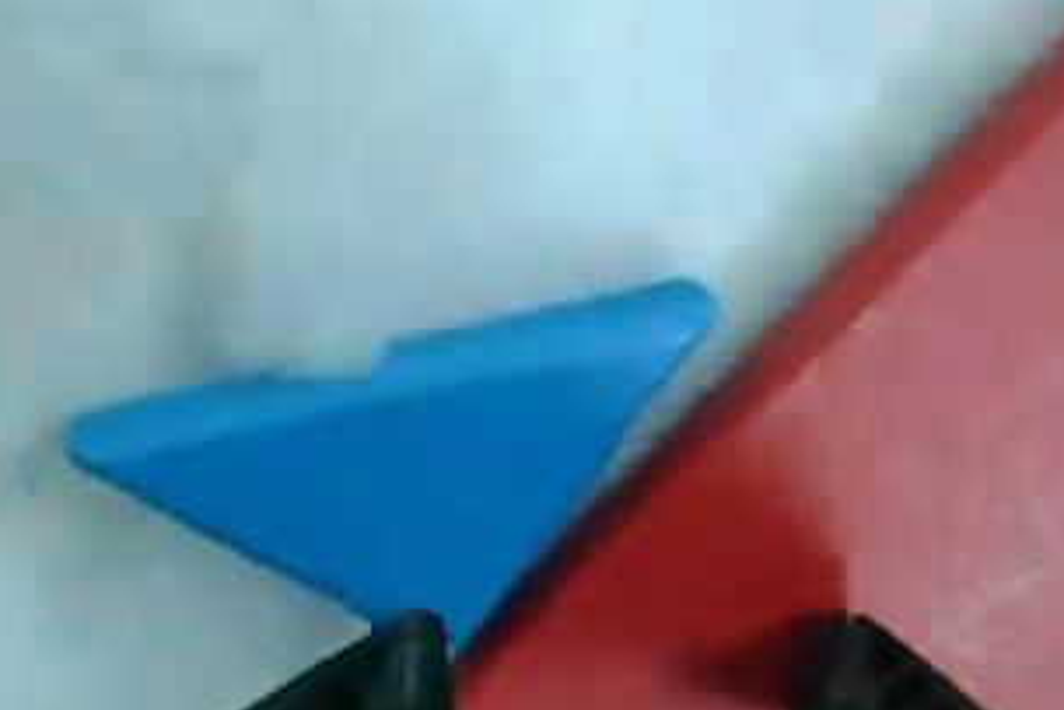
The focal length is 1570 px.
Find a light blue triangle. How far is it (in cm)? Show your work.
Position in the image: (404, 449)
Edge pixels: (385, 348), (449, 635)
Size in pixels = √((449 − 385)² + (635 − 348)²) = 294 px
Actual size ≈ 2.3 cm
Distance = focal length × actual size / size in pixels = 1570 × 2.3 / 294 = 12.3 cm
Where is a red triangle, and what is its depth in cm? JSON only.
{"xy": [960, 536], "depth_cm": 12.4}
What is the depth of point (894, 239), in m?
0.119
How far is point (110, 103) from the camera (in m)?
0.117
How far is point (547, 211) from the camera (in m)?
0.120
